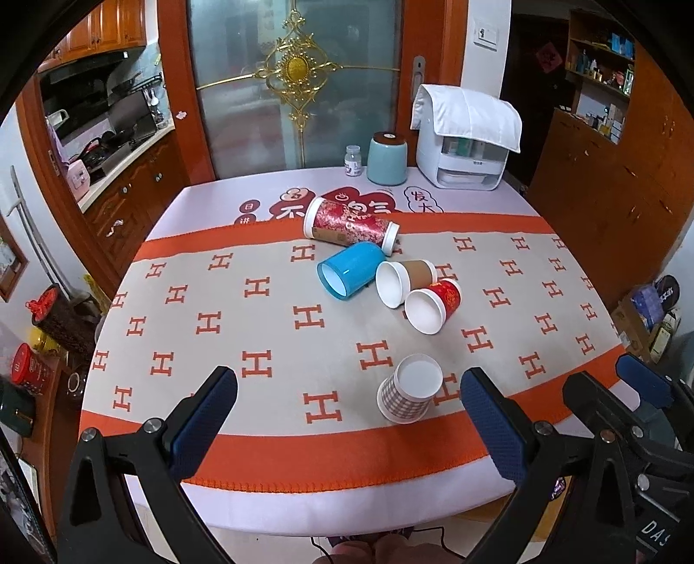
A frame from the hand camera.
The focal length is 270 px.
### So how long's the blue cup (centimeters)? Number only.
11.6

### Camera-wise, the white appliance at (468,130) or the blue cup, which is closer?
blue cup

### Any idea how wide the blue cup is (centimeters)? Number only.
6.8

### Estimate the real-world distance between the white appliance at (468,130) and the blue cup at (348,271). Use centimeters. Number only.
50.8

